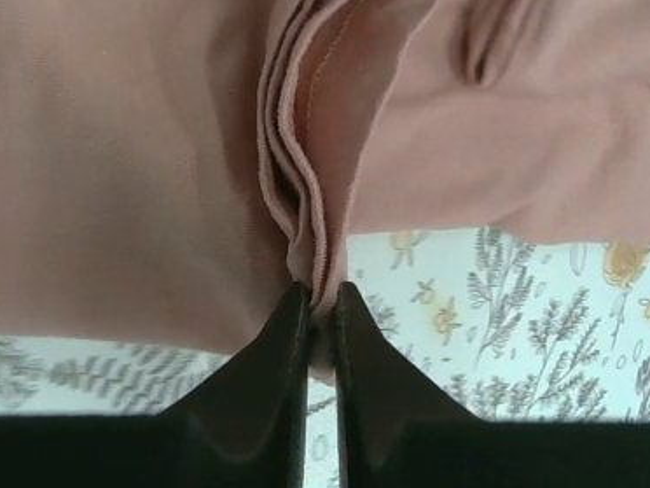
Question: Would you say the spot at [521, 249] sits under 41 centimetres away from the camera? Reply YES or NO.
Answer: YES.

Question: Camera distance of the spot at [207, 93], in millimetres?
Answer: 176 millimetres.

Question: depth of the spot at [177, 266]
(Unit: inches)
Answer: 7.3 inches.

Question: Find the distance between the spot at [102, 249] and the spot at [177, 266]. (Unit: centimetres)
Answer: 2.0 centimetres.

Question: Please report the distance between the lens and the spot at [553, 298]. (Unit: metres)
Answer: 0.292 metres.

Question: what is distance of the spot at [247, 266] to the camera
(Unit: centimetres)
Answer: 19.1 centimetres.

